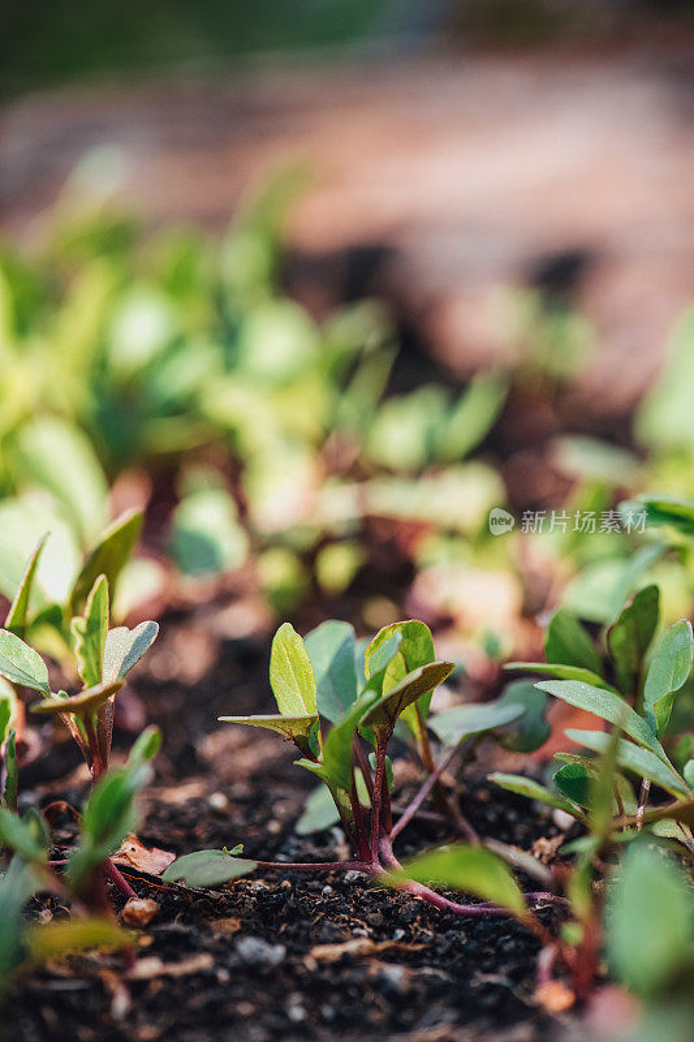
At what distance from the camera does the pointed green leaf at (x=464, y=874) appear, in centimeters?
27cm
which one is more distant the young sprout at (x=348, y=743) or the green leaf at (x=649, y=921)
the young sprout
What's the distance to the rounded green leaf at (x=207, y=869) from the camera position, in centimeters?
31cm
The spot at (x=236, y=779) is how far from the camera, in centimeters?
42cm
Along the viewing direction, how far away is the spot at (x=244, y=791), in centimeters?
41cm
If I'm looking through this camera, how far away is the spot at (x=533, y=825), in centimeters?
37cm
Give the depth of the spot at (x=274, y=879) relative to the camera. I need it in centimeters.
34cm
